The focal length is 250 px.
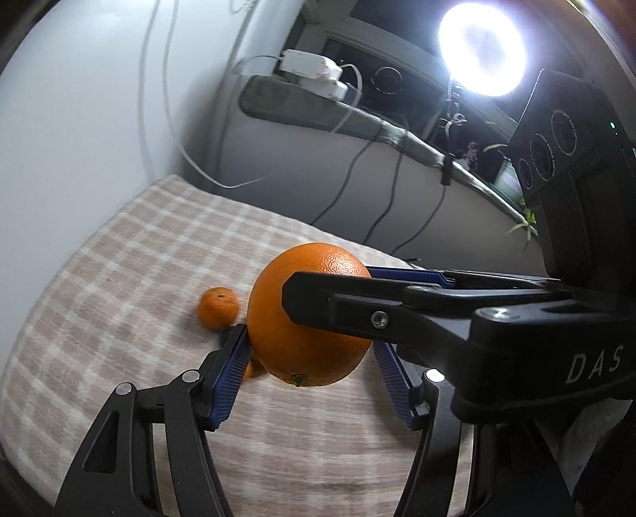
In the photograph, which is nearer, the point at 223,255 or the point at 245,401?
the point at 245,401

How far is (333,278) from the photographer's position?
0.074 meters

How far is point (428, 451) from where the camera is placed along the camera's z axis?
0.044 metres

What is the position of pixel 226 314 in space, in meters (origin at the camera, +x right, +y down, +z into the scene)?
(-0.073, 0.042, 0.194)

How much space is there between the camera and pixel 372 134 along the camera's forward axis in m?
0.403

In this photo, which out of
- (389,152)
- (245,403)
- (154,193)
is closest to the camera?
(245,403)

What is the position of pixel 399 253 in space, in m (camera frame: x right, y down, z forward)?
(0.207, -0.028, 0.565)

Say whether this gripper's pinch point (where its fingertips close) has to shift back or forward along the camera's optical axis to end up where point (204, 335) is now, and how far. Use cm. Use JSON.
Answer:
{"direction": "forward", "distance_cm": 6.2}

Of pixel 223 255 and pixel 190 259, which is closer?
pixel 190 259

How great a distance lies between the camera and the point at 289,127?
41.6 cm

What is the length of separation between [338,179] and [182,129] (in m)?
0.316

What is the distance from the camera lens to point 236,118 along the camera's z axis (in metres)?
0.411

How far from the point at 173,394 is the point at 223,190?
521mm

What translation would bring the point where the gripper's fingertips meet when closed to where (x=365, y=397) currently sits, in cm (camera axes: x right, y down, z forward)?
(4.9, 9.0, 7.1)

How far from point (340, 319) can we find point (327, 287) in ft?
0.039

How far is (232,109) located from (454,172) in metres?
0.470

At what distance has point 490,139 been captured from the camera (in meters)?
0.906

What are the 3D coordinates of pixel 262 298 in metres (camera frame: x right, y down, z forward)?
(-0.021, 0.014, 0.099)

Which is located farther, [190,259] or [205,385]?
[190,259]

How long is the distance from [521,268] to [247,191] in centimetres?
80.1

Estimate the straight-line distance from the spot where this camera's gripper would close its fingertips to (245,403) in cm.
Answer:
9.5

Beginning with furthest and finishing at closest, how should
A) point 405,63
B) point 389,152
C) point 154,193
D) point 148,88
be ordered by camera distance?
point 405,63
point 389,152
point 154,193
point 148,88

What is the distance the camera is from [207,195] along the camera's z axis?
344 mm

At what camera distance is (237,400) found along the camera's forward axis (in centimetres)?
16.2

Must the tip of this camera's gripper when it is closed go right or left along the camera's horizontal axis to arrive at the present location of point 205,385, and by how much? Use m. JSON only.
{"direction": "left", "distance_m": 0.037}

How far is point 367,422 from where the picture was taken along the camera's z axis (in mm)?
181

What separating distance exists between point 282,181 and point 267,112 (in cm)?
14.9
